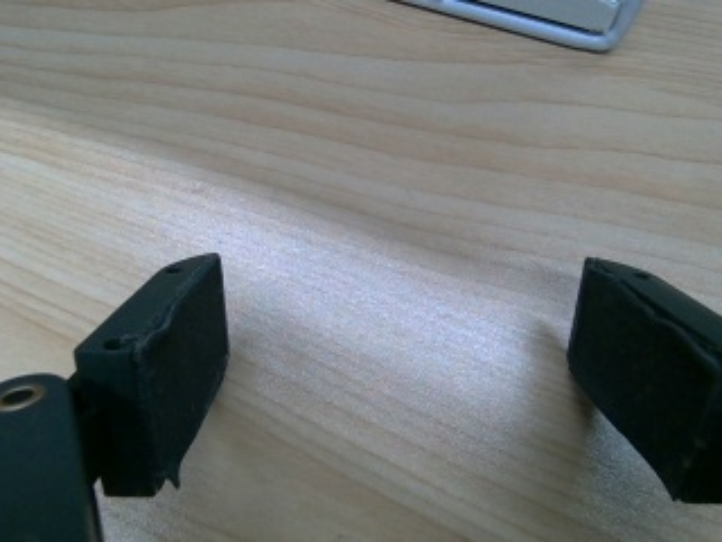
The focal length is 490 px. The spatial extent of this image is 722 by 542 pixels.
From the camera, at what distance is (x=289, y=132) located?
13.3 centimetres

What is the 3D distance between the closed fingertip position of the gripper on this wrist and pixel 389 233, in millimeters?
16

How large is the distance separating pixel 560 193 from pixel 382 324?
0.06m

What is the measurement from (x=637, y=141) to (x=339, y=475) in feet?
0.38

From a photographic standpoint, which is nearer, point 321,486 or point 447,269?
point 321,486

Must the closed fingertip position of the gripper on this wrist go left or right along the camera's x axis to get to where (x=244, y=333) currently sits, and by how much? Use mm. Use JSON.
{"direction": "left", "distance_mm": 33}

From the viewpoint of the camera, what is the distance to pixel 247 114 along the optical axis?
13.6 cm

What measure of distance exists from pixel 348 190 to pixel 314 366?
0.151ft

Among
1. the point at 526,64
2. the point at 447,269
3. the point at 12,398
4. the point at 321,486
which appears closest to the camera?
the point at 12,398

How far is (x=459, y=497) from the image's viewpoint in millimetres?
91

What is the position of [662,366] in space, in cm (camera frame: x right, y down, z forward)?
(4.2, 1.3, 6.8)

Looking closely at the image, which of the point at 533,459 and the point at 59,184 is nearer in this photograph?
the point at 533,459

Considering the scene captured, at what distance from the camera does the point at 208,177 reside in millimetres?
126

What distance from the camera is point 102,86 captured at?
0.461ft

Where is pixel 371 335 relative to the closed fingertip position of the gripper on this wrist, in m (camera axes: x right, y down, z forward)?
(-0.006, 0.007, -0.007)

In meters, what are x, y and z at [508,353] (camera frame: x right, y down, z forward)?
(0.031, 0.017, 0.104)

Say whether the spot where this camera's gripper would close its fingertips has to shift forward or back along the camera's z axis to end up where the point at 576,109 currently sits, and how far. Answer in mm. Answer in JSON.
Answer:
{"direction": "forward", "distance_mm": 25}

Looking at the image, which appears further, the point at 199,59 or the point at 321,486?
the point at 199,59

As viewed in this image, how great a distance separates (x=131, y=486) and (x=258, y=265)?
0.187 ft

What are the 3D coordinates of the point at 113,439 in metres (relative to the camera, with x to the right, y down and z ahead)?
(-0.033, 0.022, 0.064)

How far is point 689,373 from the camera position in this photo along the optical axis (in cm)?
6.3

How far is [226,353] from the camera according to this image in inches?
3.97

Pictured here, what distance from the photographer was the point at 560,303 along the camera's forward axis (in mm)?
110

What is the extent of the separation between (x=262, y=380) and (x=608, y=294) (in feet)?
0.22

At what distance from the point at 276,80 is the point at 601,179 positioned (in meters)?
0.09

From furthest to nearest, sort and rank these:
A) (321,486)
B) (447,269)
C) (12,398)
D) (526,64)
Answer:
(526,64), (447,269), (321,486), (12,398)

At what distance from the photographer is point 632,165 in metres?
0.13
